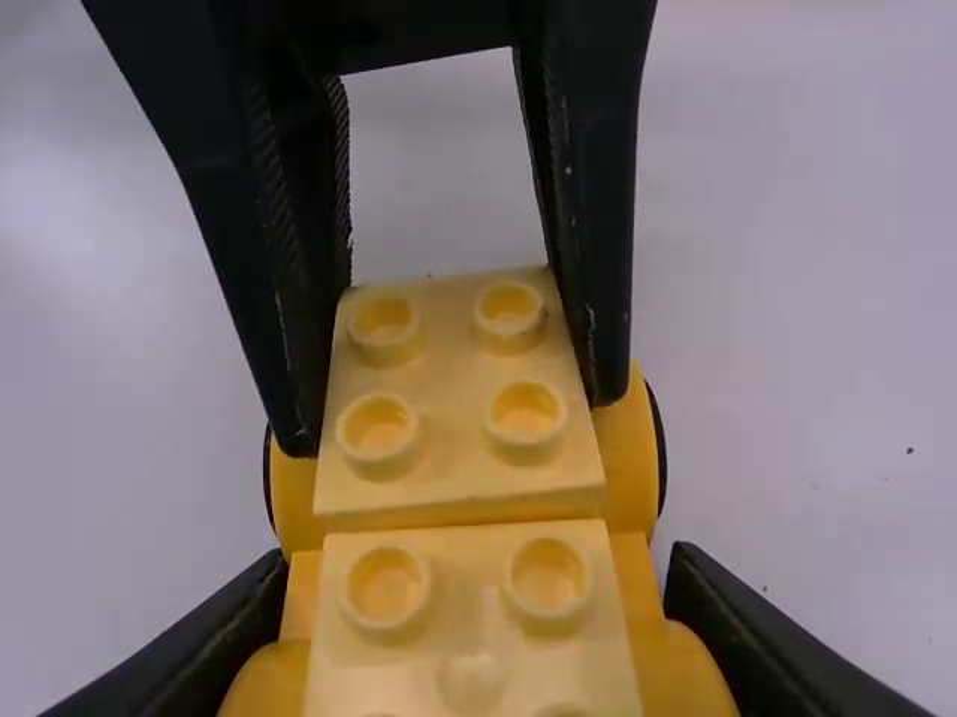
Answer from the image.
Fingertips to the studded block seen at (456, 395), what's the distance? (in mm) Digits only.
41
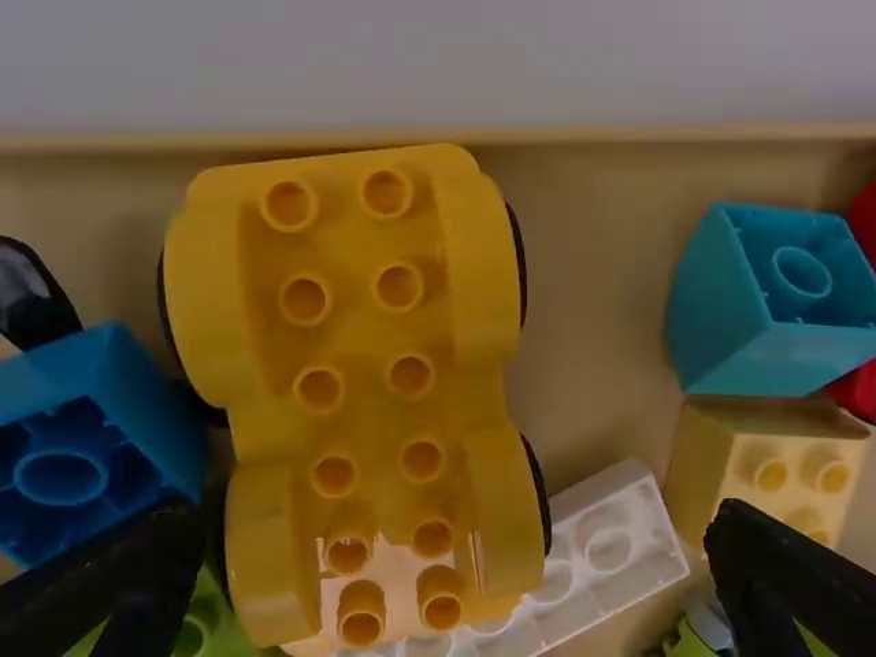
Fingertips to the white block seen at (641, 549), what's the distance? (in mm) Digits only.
62
